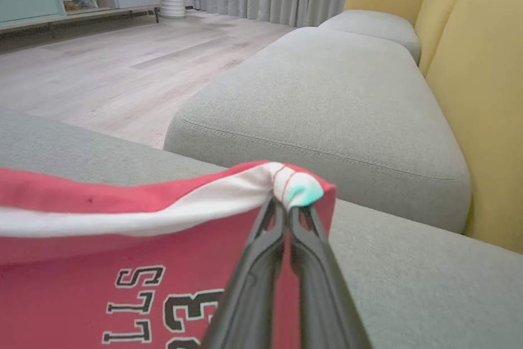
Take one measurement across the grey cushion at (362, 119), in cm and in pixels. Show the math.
Actual size ≈ 50.7 cm
Endpoints: (219, 79), (458, 146)
Size in pixels = √((458 - 219)² + (146 - 79)²) = 248 px
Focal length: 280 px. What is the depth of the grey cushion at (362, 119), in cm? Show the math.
Depth = focal length × actual size / size in pixels = 280 × 50.7 / 248 = 57.2 cm
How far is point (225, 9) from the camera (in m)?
3.468
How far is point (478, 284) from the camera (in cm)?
23.7
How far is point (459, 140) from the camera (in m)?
0.625
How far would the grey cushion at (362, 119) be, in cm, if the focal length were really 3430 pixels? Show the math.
Depth = focal length × actual size / size in pixels = 3430 × 50.7 / 248 = 701.2 cm
